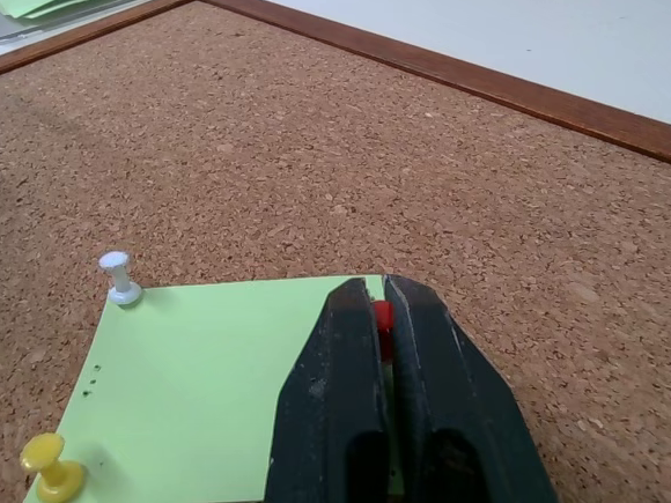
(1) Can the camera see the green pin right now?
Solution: No.
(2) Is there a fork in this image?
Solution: No.
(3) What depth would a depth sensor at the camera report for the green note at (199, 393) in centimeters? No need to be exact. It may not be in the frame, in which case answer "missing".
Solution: 10
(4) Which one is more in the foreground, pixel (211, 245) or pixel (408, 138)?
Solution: pixel (211, 245)
